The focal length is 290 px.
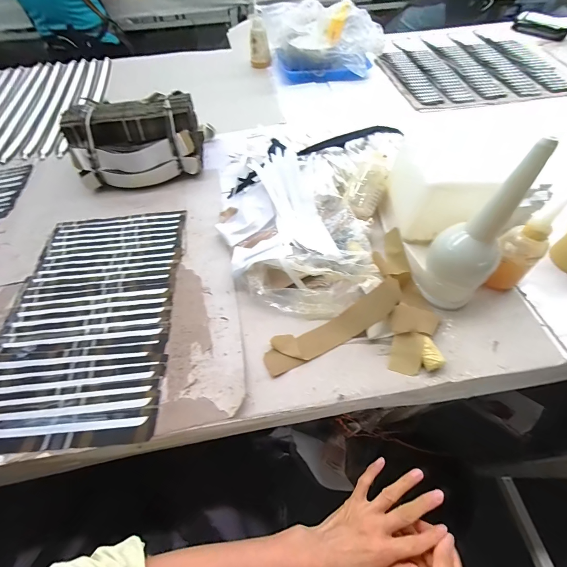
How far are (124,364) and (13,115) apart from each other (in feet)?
2.967

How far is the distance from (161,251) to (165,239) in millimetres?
35

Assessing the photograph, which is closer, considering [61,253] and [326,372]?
[326,372]

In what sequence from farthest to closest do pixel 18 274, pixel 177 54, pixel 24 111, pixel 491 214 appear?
pixel 177 54
pixel 24 111
pixel 18 274
pixel 491 214

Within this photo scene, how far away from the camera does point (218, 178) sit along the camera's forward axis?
673 millimetres

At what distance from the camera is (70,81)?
981mm

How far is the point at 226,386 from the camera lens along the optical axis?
0.399m

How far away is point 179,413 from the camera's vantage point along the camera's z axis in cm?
38.2

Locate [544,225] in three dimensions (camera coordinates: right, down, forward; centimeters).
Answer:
(35.8, -8.0, 40.3)

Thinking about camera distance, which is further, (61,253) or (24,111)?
(24,111)

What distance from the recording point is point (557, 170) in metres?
0.684

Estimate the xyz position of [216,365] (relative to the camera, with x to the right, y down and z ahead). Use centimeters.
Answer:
(-9.6, 11.7, 42.0)

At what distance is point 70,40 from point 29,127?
3.590 ft

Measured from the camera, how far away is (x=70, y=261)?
53.7 centimetres

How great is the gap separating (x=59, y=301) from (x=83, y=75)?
95.7 centimetres

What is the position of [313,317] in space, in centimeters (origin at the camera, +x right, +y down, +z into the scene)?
(4.8, 5.4, 47.1)

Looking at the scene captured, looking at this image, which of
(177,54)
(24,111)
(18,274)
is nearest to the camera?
(18,274)

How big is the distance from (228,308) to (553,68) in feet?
4.098

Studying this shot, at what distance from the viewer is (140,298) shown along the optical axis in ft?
1.634

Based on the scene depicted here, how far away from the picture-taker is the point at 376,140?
603mm

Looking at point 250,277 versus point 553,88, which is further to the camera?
point 553,88

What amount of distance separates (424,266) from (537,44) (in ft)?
4.003

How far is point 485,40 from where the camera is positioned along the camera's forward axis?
3.398ft
